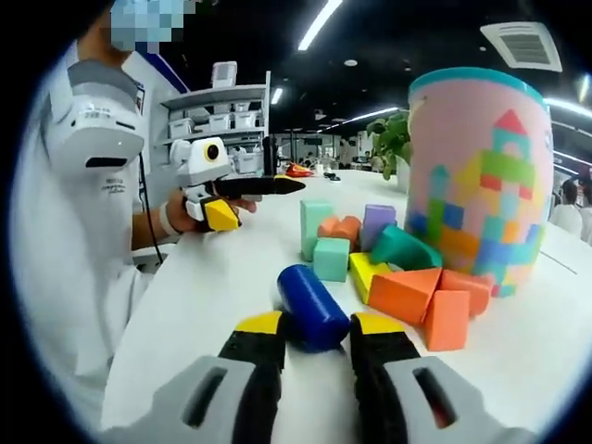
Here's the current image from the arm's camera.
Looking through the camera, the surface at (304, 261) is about 202 mm away.
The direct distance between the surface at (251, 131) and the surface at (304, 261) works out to 2224 mm.
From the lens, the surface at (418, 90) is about 134 mm away.
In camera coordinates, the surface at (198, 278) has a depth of 173 mm.
